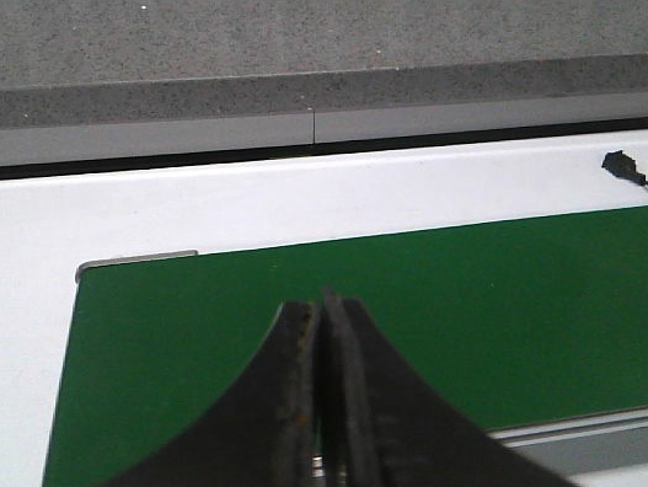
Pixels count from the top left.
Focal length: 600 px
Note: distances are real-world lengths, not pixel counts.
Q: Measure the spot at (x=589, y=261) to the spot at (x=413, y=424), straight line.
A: Best guess: 14.9 inches.
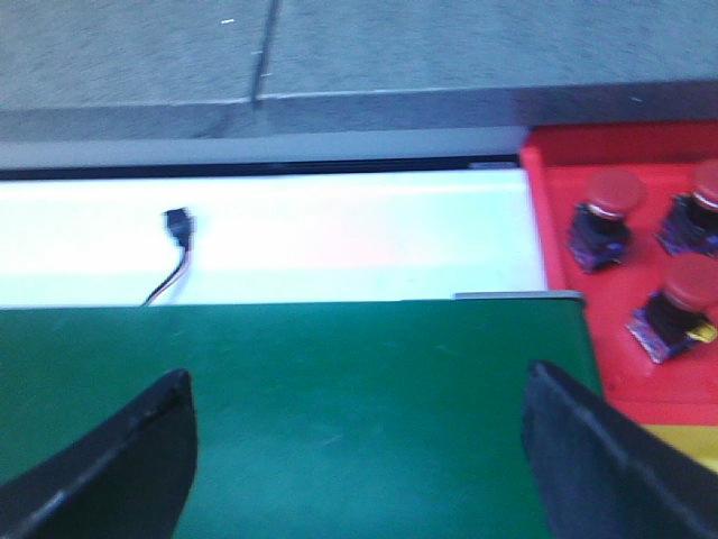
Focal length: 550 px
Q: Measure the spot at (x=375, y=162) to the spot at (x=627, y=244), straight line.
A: Best guess: 8.7 inches.
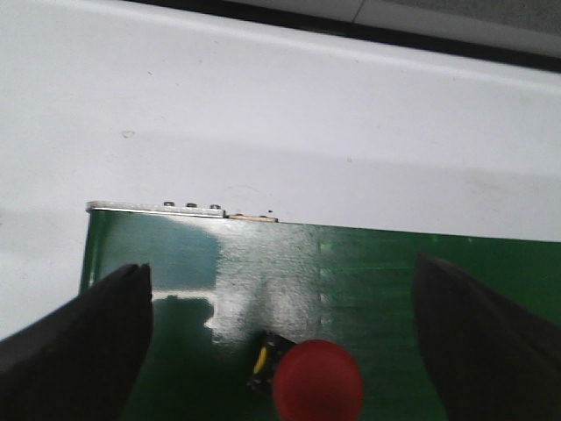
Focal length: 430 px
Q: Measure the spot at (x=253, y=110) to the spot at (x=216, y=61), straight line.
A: Best guess: 2.1 inches.
